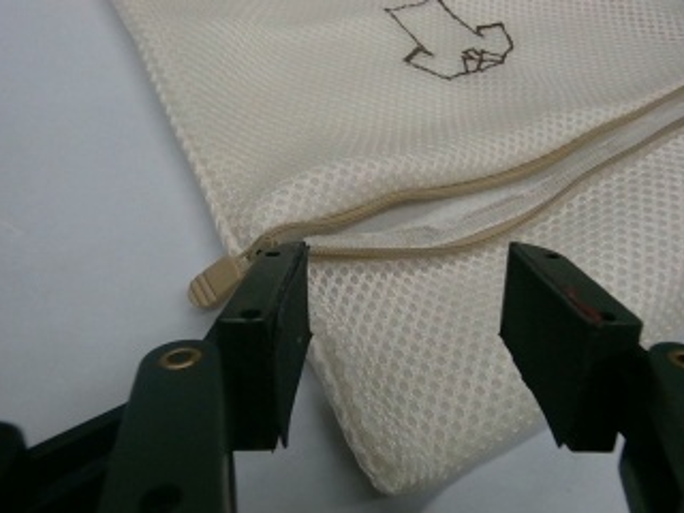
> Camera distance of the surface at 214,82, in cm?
19.1 cm
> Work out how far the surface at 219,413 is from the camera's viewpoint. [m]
0.058 m
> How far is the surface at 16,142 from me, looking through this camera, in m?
0.162 m
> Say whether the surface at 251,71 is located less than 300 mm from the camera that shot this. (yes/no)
yes
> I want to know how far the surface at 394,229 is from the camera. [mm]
160 mm
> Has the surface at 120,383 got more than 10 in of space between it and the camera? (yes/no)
no
